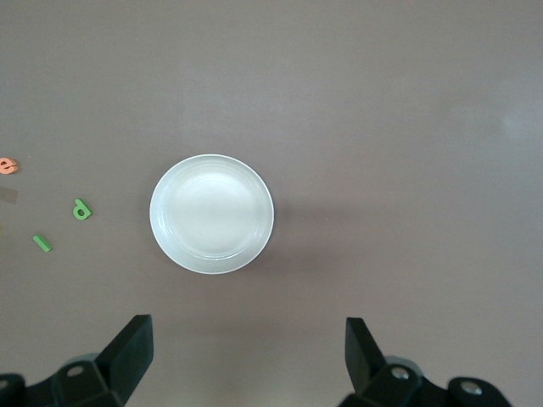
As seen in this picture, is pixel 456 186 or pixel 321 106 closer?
pixel 321 106

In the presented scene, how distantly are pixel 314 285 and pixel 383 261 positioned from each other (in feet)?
0.426

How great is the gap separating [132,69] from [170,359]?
1.643 feet

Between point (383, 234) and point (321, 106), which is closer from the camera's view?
point (321, 106)

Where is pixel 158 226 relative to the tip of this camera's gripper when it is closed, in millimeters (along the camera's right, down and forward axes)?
(-177, -24, 370)

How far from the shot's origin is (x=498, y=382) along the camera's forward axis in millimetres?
636

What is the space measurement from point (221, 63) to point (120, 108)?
0.583 feet

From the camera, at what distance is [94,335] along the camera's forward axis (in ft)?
1.888

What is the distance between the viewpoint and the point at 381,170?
1.838 ft

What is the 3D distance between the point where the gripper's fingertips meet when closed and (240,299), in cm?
43.4

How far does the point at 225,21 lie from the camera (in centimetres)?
50.8

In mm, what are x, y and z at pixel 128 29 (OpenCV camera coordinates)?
(-224, -271, 502)

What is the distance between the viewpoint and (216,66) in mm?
518

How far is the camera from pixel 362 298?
0.594m

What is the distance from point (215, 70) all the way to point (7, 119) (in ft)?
1.104

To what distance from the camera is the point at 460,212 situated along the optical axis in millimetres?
580

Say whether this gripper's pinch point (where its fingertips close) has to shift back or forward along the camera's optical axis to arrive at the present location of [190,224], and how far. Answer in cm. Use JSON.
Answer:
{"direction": "forward", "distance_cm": 38.7}

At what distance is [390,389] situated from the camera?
97 millimetres

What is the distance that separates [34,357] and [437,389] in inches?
27.63

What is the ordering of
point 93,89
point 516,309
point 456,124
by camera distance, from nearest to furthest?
point 93,89, point 456,124, point 516,309

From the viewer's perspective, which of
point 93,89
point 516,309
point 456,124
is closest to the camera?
point 93,89

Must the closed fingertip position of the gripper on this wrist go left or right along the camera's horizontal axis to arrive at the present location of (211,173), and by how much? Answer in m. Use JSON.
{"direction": "left", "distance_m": 0.091}

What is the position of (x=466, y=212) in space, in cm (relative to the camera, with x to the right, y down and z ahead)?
(34.3, 1.3, 58.1)

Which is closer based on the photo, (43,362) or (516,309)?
(43,362)

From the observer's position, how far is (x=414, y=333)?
2.001 feet

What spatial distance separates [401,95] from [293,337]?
18.20 inches

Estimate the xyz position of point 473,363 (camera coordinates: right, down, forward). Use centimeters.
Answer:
(38.4, 30.6, 62.6)
